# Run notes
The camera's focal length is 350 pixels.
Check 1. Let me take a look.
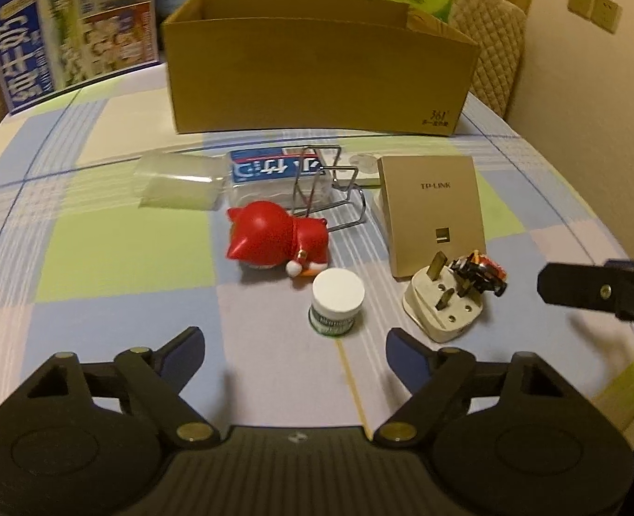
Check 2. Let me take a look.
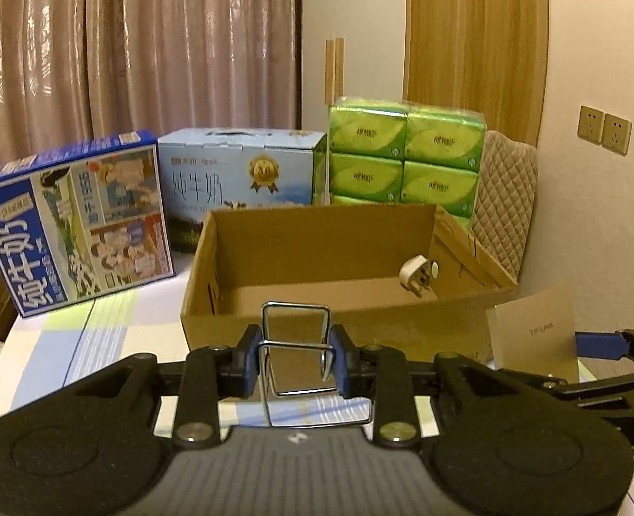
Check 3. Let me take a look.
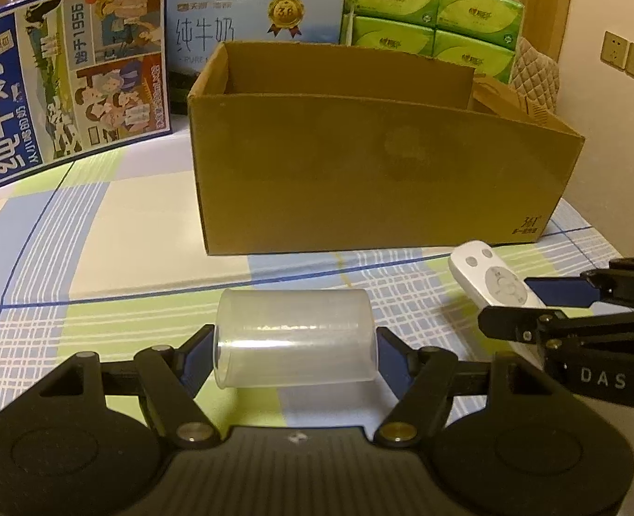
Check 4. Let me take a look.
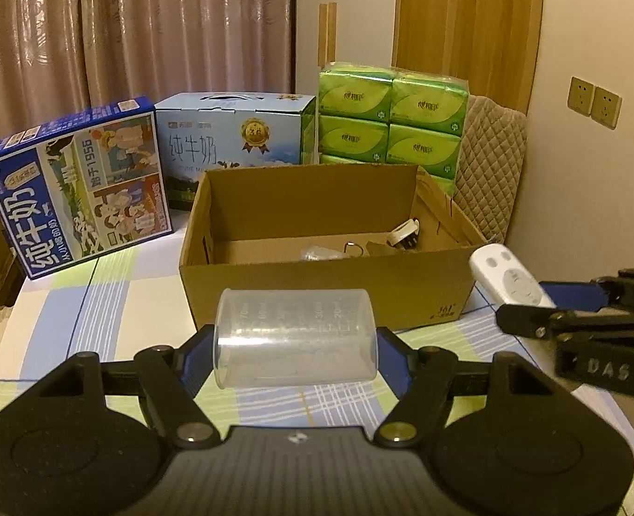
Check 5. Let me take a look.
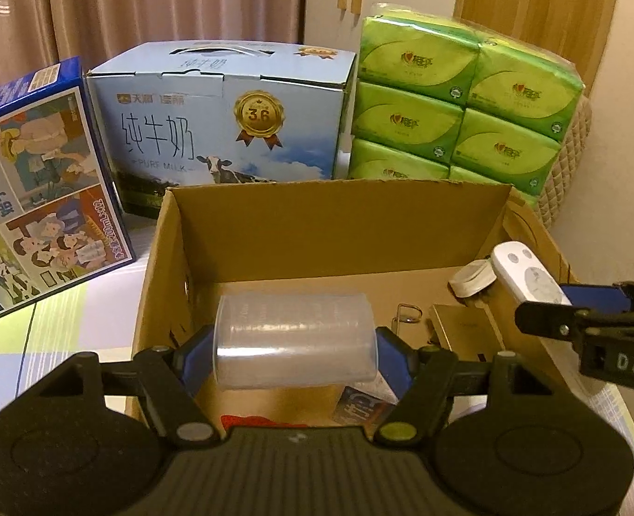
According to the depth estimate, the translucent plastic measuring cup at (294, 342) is 13.7 centimeters from the camera.
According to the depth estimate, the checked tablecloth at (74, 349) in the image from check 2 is 36.6 centimeters from the camera.
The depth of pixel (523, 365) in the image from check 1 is 8.3 centimeters.
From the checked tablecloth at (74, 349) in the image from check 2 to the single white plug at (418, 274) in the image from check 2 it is 50.4 centimeters.
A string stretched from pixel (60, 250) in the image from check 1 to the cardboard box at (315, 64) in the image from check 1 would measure 28.7 centimeters.
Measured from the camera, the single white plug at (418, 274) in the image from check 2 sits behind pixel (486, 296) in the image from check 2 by 20.2 centimeters.
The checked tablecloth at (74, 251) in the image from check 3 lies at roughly 24.5 centimeters from the camera.
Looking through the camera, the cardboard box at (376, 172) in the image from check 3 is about 22.8 centimeters away.
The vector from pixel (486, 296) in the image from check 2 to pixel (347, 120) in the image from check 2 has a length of 36.9 centimeters.
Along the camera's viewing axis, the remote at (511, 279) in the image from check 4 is 19.4 centimeters out.
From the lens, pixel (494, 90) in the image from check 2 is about 70.4 centimeters away.
